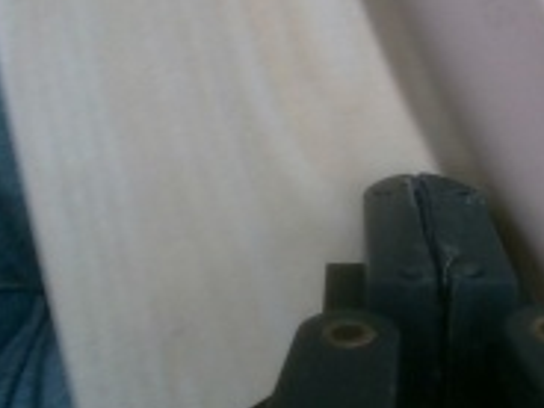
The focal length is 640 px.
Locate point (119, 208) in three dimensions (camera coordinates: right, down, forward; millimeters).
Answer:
(-28, 1, 125)

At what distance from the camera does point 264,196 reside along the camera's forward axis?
0.392 ft

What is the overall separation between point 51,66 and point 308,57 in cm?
5.0

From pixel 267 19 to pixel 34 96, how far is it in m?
0.05

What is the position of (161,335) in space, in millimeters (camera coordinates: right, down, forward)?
(-20, 24, 121)

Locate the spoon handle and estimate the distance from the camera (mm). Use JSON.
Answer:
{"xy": [501, 36], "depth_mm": 113}

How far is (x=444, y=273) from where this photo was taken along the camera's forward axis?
3.05 inches

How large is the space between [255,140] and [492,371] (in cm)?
6.4

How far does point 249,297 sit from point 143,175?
0.03 meters

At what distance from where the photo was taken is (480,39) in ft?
0.37

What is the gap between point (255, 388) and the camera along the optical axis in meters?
0.12

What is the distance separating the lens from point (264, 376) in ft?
0.38

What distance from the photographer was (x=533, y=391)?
61 mm

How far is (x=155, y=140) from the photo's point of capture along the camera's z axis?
0.12 m

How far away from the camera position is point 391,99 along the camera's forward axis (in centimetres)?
11.6
